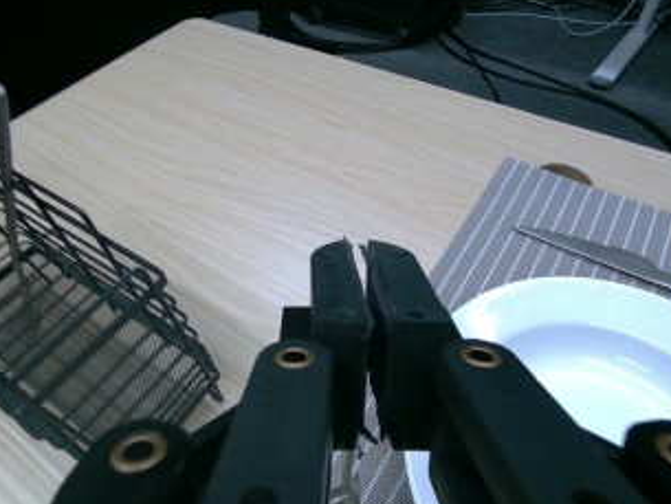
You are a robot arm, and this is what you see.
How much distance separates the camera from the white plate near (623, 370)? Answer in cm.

29.9 cm or so.

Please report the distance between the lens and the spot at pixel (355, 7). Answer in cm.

The spot at pixel (355, 7) sits about 181.8 cm away.

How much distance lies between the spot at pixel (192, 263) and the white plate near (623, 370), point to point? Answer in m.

Roughly 0.311 m.

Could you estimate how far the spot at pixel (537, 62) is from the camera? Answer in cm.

171.0 cm, roughly.

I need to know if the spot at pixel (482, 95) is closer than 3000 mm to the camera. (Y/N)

Y.

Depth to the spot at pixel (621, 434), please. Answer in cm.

Estimated at 28.1 cm.

